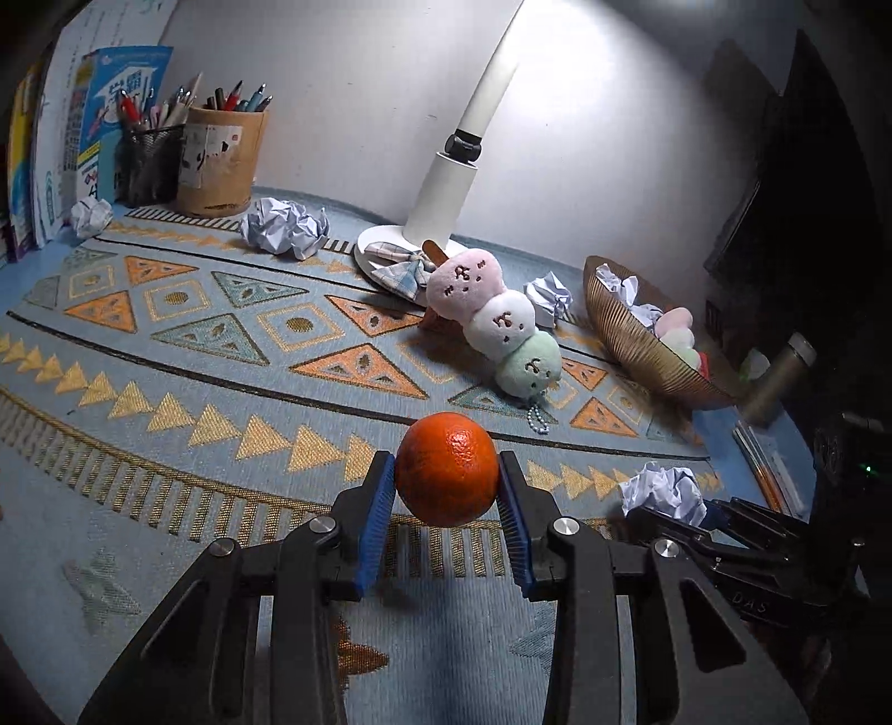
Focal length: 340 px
hey, in this photo is the tangerine on the left or right side of the bowl at pixel (645, 358)?
[1] right
[2] left
2
With respect to the camera, is the bowl at pixel (645, 358) moved farther or closer when it's brought to the tangerine?
[1] farther
[2] closer
2
if the fingers only open to 2 cm, is the tangerine too wide for them?
[1] No
[2] Yes
2
